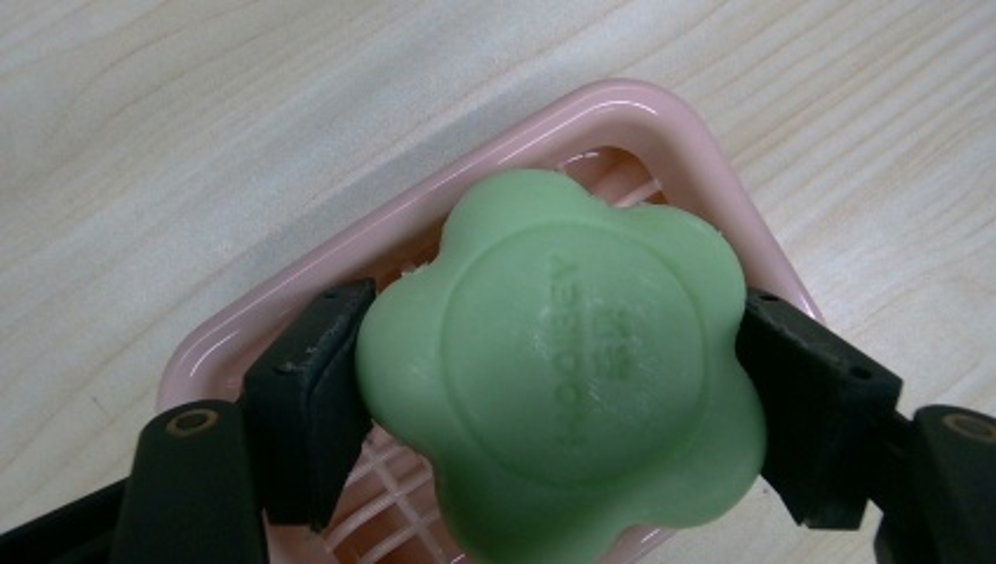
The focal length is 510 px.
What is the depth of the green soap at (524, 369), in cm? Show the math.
Real size: about 5.5 cm
Endpoints: (363, 393), (733, 340)
Size in pixels = sqrt((733 - 363)^2 + (393 - 340)^2) = 374 px
Depth = focal length * real size / size in pixels = 510 * 5.5 / 374 = 7.5 cm
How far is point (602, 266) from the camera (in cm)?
7.1
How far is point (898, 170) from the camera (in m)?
0.139
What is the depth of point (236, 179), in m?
0.125
